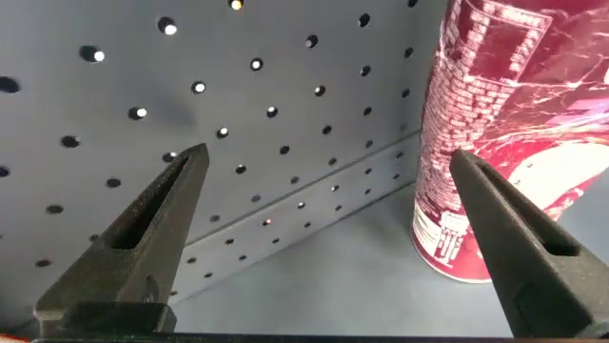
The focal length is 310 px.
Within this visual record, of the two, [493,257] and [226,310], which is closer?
[493,257]

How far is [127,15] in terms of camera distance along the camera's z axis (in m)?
0.10

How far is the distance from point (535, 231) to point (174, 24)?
127mm

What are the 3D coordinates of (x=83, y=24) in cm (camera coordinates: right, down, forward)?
(-6.5, -4.5, 9.1)

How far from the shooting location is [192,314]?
8.01 inches

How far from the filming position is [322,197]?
20.4 centimetres

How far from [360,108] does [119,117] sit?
112 mm

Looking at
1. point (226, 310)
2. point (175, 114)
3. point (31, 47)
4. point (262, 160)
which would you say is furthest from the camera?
point (226, 310)

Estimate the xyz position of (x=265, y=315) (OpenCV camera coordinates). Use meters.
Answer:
(-0.024, 0.089, 0.197)

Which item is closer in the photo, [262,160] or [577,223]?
[262,160]

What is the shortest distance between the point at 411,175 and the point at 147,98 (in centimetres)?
18.8

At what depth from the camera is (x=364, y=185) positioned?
217 mm

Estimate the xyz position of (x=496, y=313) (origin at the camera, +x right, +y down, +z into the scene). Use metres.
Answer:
(0.113, 0.082, 0.182)

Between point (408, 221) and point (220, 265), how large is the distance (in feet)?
0.44

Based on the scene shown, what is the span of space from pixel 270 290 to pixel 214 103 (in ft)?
0.44

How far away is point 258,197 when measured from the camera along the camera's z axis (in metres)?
0.18

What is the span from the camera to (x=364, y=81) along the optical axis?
0.15 meters

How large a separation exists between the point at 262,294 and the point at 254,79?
0.14m

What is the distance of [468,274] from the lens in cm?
18.8

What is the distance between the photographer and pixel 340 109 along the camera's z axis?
0.16 metres

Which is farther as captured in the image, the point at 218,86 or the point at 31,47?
the point at 218,86

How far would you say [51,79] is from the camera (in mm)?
97

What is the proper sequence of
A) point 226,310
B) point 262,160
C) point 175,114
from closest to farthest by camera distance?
1. point 175,114
2. point 262,160
3. point 226,310
